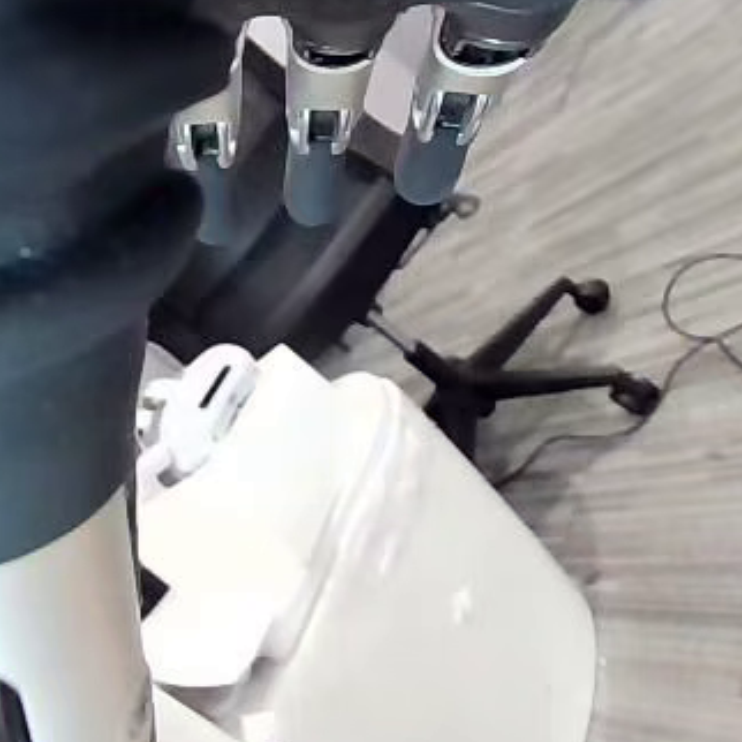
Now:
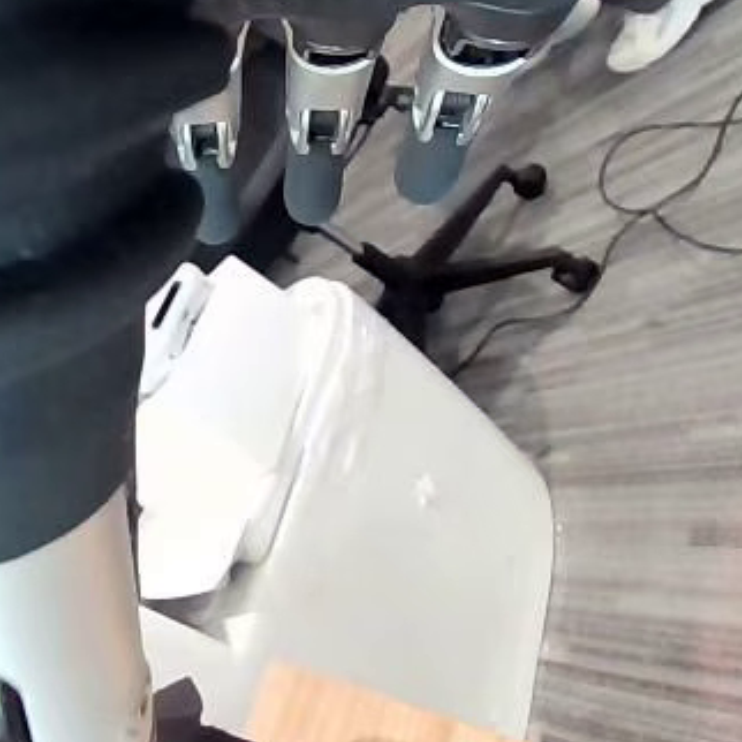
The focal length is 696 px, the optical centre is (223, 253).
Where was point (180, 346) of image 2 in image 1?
[224, 429]
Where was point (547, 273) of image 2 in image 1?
[605, 391]
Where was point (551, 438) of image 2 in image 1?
[601, 565]
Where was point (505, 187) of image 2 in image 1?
[566, 299]
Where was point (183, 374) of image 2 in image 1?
[223, 458]
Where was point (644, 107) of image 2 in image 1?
[713, 234]
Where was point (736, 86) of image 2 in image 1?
out of view
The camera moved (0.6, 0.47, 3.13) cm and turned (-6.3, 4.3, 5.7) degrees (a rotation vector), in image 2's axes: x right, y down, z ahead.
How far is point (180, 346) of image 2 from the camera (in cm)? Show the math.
Same point in image 1: (224, 429)
Lens distortion: small
With the camera's turn undone = (224, 429) rotated by (6.3, -4.3, -5.7) degrees = (186, 351)
Shift in x = 186 - 180 = 6 px, too small to triangulate
Estimated depth ≈ 69.4 cm
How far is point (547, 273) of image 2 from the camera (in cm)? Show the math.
Same point in image 1: (605, 391)
Lens distortion: small
With the camera's turn undone = (605, 391) rotated by (6.3, -4.3, -5.7) degrees = (543, 275)
Shift in x = 543 - 547 = -4 px, too small to triangulate
Estimated depth ≈ 108.1 cm
